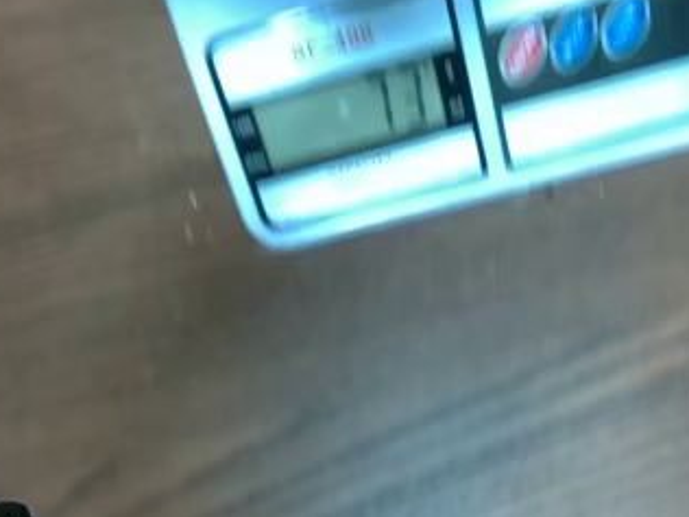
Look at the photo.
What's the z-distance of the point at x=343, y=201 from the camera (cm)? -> 21.2 cm
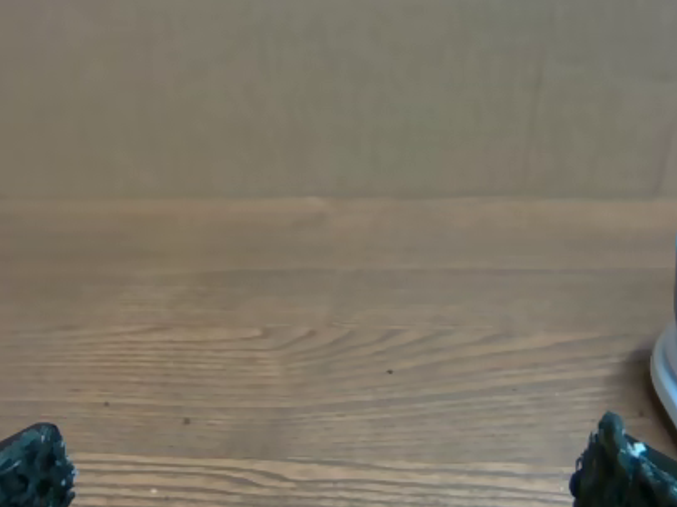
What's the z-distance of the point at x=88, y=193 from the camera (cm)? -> 65.2 cm
